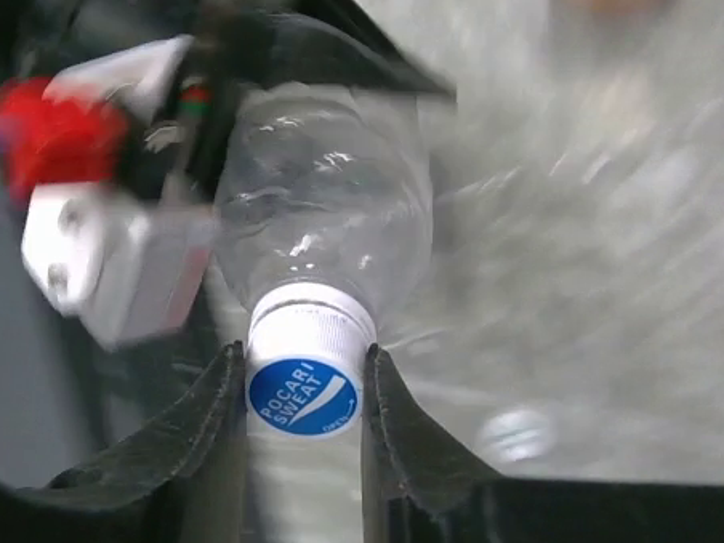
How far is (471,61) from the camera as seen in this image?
372mm

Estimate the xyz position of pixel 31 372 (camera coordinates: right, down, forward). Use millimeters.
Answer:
(-267, 81, 491)

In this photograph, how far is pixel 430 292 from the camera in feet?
1.280

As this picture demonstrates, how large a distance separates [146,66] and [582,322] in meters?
0.280

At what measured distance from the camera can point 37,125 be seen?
0.119 metres

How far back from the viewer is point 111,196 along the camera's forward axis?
0.141 metres

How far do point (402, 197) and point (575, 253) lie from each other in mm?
201

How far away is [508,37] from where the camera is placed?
1.196 feet

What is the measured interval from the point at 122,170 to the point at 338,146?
2.87 inches

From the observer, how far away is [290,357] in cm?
13.6

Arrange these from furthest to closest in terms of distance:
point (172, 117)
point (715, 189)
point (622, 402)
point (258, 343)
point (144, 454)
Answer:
point (622, 402)
point (715, 189)
point (172, 117)
point (258, 343)
point (144, 454)

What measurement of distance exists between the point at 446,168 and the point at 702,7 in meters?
0.154

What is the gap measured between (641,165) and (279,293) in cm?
26.9

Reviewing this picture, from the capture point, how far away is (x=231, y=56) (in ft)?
0.571

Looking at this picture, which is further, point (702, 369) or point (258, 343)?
point (702, 369)

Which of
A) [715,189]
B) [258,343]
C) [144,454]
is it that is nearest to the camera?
[144,454]

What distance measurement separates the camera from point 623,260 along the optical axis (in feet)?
1.168

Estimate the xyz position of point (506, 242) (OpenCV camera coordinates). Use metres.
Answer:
(0.084, -0.017, 0.374)

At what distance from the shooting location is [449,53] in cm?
37.5

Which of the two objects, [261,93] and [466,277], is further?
[466,277]

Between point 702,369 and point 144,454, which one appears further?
point 702,369

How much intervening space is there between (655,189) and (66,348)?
0.423 metres

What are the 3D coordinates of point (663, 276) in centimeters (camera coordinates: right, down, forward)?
(16.4, 0.3, 35.1)
